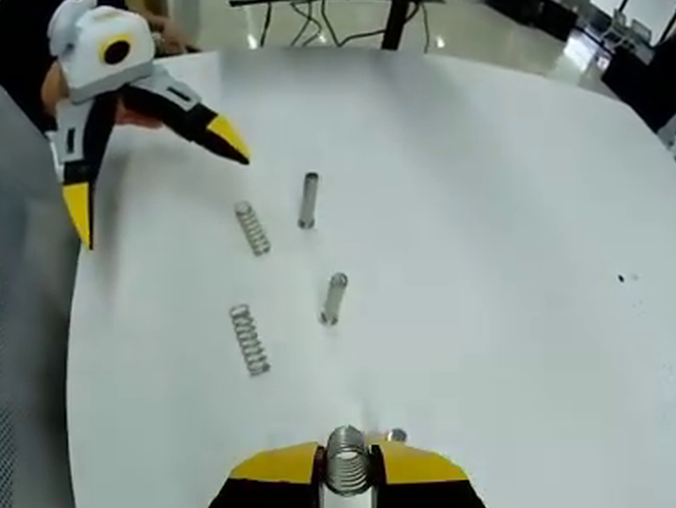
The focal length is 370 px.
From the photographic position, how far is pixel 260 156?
37.8 centimetres

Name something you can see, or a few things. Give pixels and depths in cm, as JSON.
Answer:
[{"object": "held spring", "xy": [352, 459], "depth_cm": 10.6}]

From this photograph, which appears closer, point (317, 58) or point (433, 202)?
point (433, 202)

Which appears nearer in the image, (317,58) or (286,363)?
(286,363)

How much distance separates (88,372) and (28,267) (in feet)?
0.385

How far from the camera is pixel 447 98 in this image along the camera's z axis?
0.510 m

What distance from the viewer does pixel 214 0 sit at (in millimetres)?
2512

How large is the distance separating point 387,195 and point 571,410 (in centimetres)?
27.3

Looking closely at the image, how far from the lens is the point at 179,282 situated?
0.925 ft

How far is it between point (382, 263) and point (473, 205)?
5.45 inches

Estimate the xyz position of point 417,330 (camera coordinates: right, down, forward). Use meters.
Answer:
(0.064, 0.060, 0.286)

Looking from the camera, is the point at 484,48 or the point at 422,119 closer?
the point at 422,119

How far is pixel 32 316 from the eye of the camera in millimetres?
236

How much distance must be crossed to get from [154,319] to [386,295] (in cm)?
18.7

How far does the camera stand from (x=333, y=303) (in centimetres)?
25.5

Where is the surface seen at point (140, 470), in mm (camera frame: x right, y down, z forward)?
(-135, 144, 195)

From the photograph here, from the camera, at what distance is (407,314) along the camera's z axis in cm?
29.3

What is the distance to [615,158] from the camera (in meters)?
0.535
